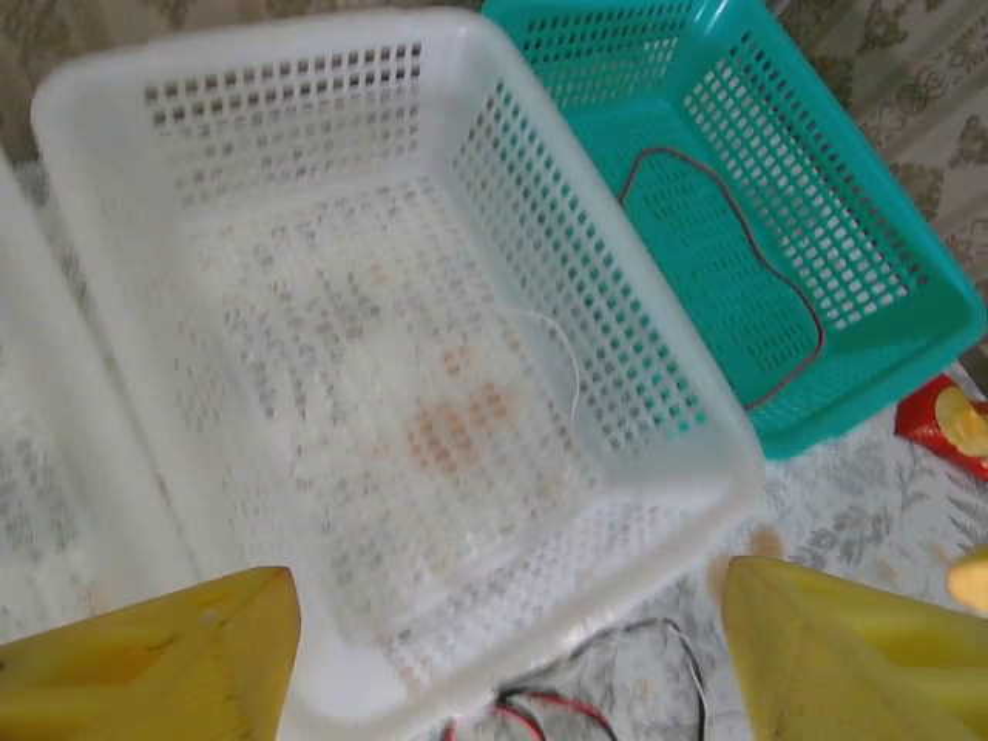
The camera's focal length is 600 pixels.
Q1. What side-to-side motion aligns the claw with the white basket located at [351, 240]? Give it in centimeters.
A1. 10.4 left

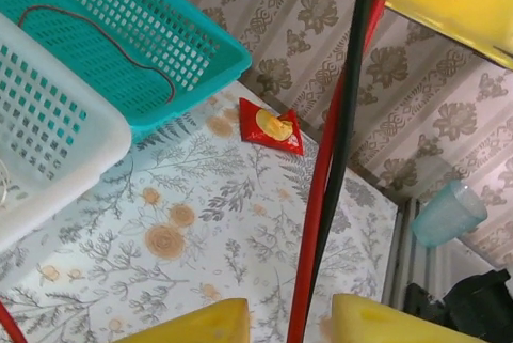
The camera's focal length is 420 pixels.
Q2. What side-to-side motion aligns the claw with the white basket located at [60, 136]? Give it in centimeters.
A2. 19.0 left

